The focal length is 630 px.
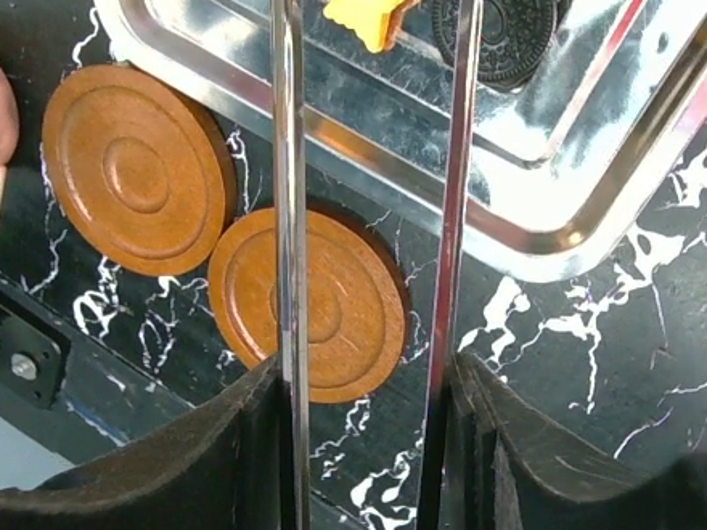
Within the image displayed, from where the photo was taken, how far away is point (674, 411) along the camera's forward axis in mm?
275

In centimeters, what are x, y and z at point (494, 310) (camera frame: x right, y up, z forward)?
(6.6, -2.2, 29.2)

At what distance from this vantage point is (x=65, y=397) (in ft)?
1.470

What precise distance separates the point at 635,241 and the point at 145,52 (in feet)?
0.765

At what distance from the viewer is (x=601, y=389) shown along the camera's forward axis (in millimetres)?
285

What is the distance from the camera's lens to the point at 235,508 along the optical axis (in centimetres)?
9.2

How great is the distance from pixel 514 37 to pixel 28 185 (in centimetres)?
28.9

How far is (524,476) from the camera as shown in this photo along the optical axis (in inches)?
2.76

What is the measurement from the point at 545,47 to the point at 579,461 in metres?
0.189

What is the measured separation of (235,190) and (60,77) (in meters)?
0.111

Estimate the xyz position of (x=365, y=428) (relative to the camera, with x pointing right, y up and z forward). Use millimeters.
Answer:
(7, -91, 351)

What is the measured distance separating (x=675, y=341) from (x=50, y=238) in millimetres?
346

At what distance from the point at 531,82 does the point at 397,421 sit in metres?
0.188

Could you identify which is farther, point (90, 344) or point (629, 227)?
point (90, 344)

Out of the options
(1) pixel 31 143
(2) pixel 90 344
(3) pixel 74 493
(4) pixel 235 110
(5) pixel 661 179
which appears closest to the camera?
(3) pixel 74 493

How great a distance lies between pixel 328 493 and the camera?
38.2 centimetres

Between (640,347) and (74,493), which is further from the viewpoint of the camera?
(640,347)

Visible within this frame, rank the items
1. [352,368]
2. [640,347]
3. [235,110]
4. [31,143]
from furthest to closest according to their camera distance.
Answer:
1. [31,143]
2. [352,368]
3. [235,110]
4. [640,347]

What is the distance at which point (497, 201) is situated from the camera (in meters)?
0.271

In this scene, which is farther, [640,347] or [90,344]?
[90,344]

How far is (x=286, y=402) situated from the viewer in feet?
0.425

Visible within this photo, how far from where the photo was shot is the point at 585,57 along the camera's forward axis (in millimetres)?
236

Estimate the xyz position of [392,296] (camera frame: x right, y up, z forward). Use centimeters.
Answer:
(1.9, -1.5, 29.8)
